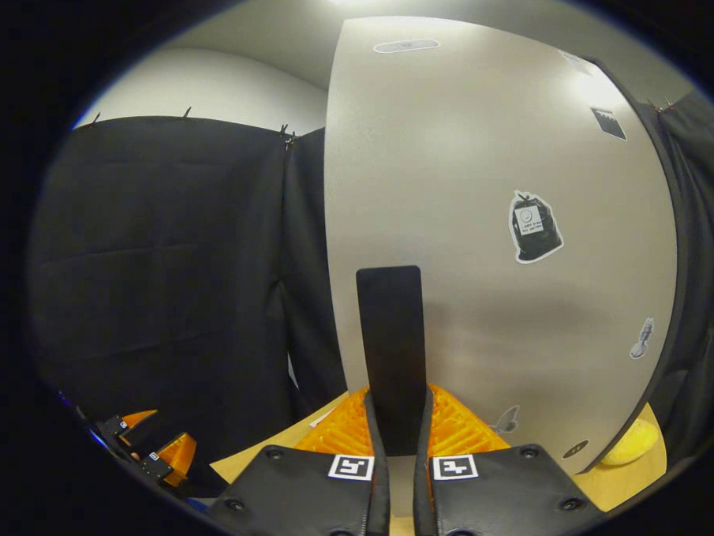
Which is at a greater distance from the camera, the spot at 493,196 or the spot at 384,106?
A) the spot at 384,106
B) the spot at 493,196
A
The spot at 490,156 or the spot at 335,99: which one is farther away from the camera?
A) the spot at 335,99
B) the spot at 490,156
A
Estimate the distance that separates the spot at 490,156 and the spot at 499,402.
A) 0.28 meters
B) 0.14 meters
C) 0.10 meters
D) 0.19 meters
D
